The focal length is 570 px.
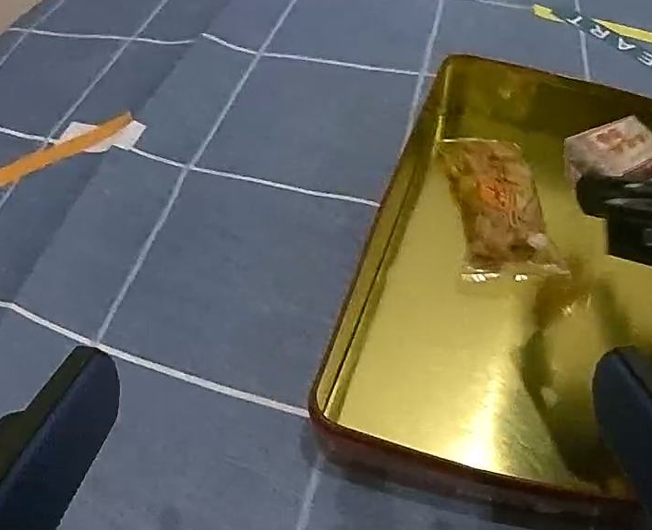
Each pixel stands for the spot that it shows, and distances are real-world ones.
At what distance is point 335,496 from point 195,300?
4.82 inches

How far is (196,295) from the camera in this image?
0.292 metres

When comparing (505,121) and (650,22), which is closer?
(505,121)

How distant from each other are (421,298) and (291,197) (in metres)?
0.099

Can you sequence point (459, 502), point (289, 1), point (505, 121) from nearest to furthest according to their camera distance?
point (459, 502)
point (505, 121)
point (289, 1)

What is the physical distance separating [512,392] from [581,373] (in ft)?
0.122

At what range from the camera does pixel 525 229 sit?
284mm

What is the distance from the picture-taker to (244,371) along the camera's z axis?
26.7 cm

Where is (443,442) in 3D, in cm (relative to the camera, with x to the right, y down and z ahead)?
(5.1, 8.0, 24.2)

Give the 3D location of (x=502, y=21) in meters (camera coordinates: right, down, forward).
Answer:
(0.147, -0.199, 0.424)

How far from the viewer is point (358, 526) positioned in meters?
0.223

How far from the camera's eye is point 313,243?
12.12 inches

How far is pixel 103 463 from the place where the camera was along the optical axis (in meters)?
0.242

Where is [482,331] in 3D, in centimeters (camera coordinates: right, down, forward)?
(7.6, 3.3, 27.0)

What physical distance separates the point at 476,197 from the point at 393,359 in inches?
3.87

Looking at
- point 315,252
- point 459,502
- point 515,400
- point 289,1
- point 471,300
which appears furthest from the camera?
point 289,1

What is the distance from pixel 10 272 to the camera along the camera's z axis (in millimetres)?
303

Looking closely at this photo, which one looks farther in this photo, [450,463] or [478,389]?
[478,389]

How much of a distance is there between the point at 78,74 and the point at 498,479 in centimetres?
41.2

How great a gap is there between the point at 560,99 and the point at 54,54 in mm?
405

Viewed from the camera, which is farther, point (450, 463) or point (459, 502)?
point (459, 502)

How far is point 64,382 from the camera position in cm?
9.2

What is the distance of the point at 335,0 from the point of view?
450 mm
